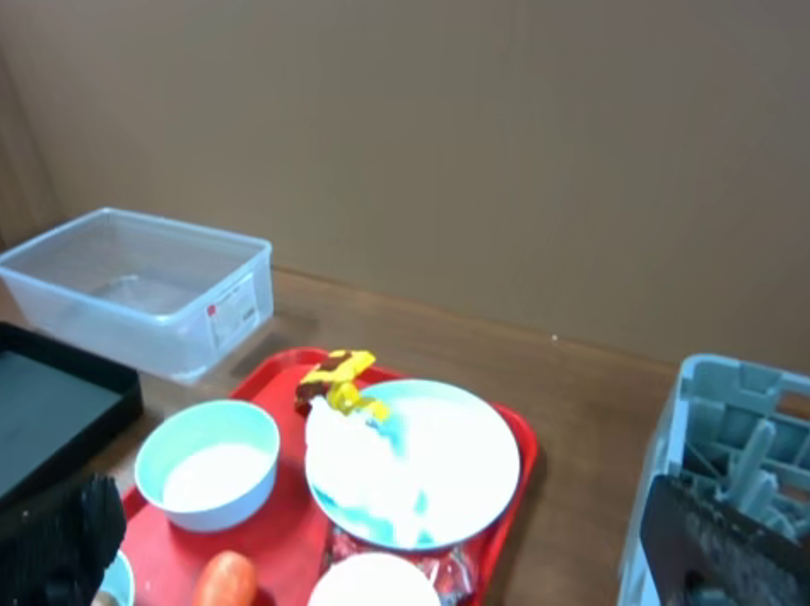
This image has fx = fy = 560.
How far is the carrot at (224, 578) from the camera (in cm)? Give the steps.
Actual span ~ 3.8 cm
Endpoints: (199, 578), (255, 578)
Span in pixels = 255 - 199 = 56 px
Distance = focal length * actual span / span in pixels = 560 * 3.8 / 56 = 38.0 cm
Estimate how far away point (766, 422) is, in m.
0.450
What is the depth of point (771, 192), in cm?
47.0
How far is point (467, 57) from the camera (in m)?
0.533
